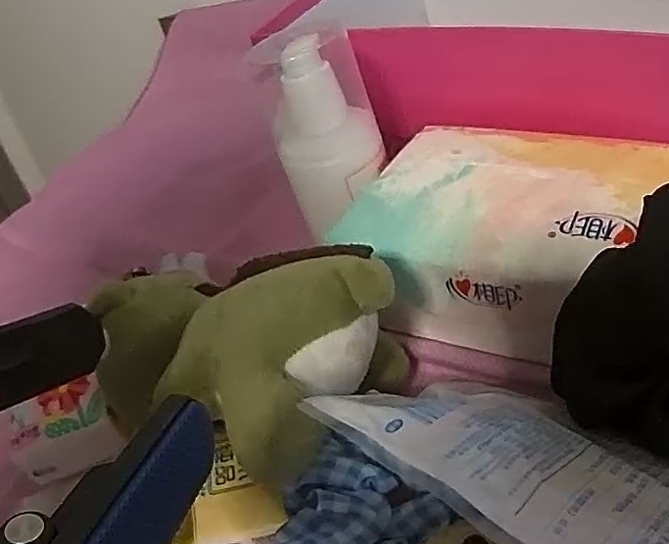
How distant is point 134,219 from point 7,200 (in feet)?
3.91

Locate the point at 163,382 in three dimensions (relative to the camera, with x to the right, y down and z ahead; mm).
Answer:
(-56, 36, 188)

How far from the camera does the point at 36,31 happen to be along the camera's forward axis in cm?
94.8

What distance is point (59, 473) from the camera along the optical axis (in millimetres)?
227

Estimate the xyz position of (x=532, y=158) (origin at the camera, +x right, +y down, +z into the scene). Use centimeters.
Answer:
(7.4, -4.3, 21.7)

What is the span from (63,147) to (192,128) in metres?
0.86

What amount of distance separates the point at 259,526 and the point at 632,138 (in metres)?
0.20

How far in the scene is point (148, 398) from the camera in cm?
20.2

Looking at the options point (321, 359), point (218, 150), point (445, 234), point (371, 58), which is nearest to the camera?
point (321, 359)

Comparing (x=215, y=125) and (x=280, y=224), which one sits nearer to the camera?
(x=280, y=224)

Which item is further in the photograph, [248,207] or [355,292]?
[248,207]

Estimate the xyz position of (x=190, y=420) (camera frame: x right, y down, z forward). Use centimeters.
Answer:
(-2.7, 2.7, 10.6)

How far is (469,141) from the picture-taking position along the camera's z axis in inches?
9.35

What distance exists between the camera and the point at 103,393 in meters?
0.22

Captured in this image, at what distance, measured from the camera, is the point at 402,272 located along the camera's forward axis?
0.701ft

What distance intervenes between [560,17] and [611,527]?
35.2 cm

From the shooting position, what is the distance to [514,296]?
0.620ft

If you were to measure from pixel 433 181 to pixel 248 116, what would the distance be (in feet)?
0.94

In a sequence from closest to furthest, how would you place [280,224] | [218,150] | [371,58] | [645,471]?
[645,471], [371,58], [280,224], [218,150]

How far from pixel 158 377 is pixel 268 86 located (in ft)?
0.39

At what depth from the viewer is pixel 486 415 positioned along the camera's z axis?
0.15 meters

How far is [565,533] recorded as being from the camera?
0.11 m

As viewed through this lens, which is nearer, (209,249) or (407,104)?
(407,104)
